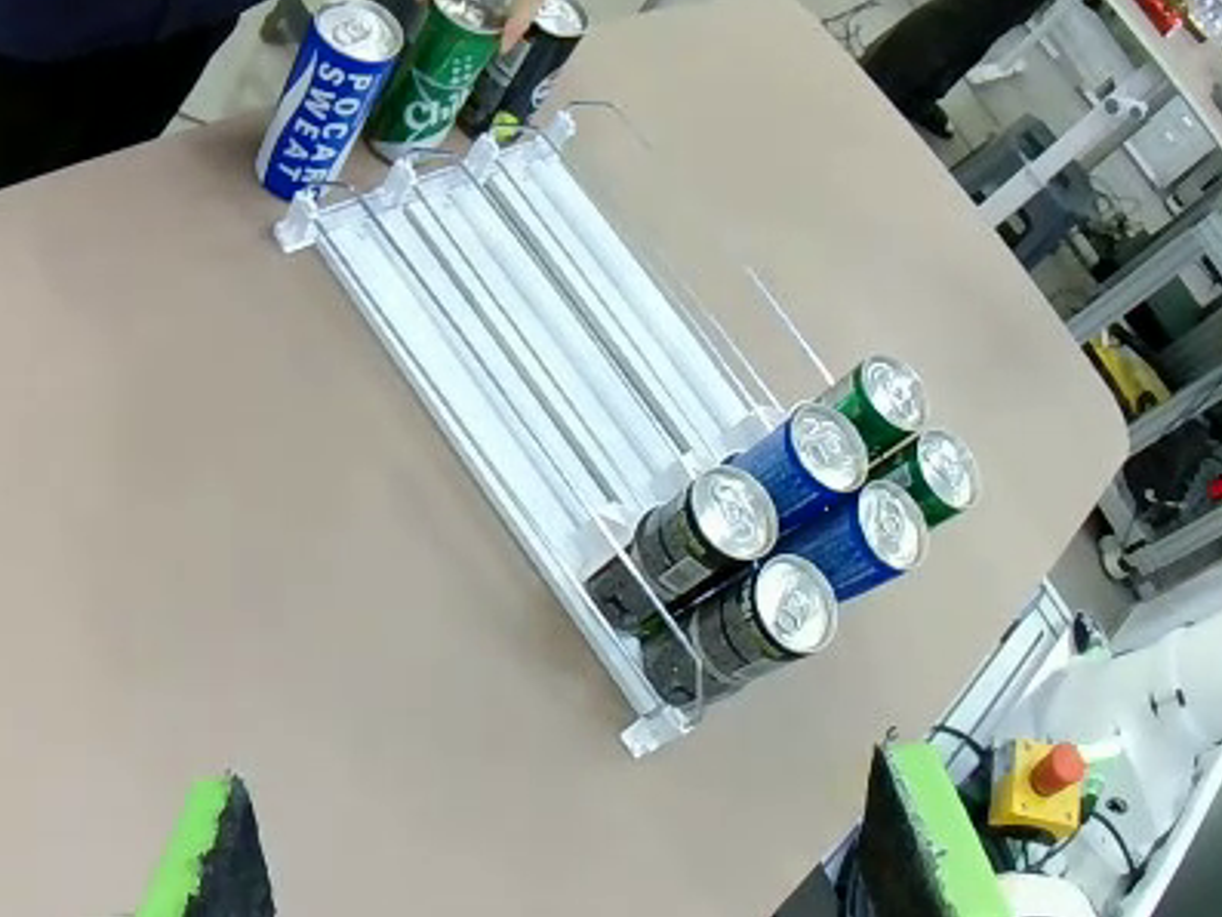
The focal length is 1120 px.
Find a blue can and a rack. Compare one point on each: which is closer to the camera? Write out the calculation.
Blue can: at (352, 44), depth ≈ 57.8 cm
Rack: at (574, 370), depth ≈ 70.3 cm
Depths: 57.8 < 70.3
Answer: blue can
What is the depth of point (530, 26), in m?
0.629
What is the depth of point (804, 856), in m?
0.627
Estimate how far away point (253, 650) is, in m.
0.548
